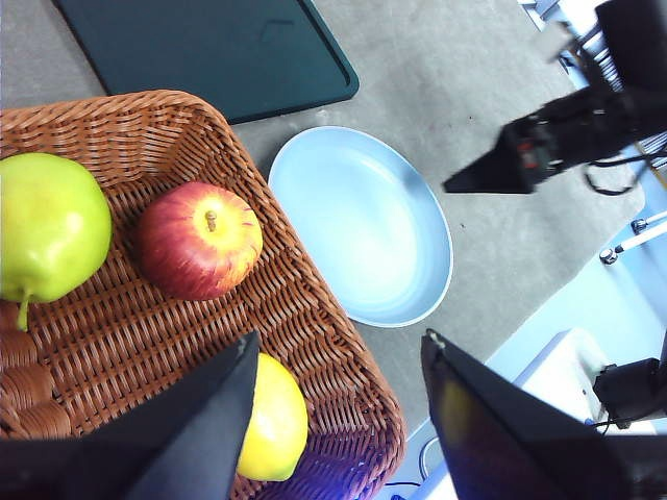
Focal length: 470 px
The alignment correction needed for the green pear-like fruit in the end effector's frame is 14 cm left and 1 cm up.
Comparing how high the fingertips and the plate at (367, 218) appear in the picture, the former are lower.
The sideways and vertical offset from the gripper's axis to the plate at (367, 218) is 3 cm right and 6 cm down.
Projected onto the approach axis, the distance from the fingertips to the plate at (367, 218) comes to 33 cm.
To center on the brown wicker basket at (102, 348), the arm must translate left.
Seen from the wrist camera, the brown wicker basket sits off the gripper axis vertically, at 8 cm down.
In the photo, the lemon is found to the left of the gripper.
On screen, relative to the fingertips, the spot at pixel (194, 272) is higher.
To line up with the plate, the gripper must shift right.
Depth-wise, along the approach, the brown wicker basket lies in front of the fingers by 13 cm.
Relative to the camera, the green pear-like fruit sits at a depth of 24 cm.
